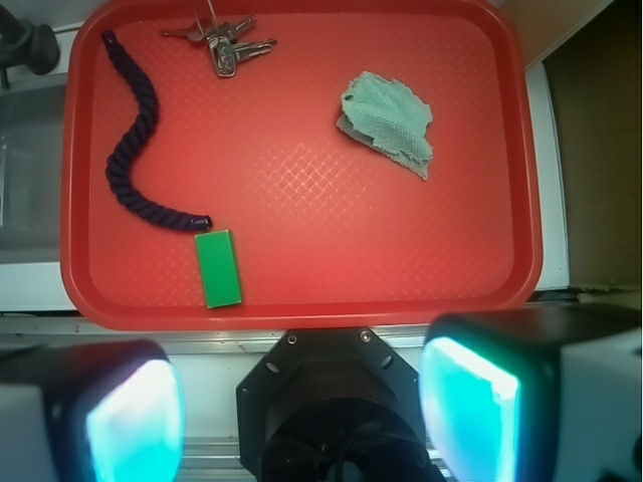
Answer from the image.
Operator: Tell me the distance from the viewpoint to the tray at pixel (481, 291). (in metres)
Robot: I'd say 0.287 m.
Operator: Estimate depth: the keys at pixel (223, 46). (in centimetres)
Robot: The keys at pixel (223, 46) sits about 28.3 cm away.
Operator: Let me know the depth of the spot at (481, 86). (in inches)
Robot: It's roughly 11.7 in from the lens.
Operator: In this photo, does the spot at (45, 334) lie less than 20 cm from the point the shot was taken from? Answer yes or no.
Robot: no
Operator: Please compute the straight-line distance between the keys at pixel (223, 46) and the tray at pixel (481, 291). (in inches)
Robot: Around 12.3 in, point to point.
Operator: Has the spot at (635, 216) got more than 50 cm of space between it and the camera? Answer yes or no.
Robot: no
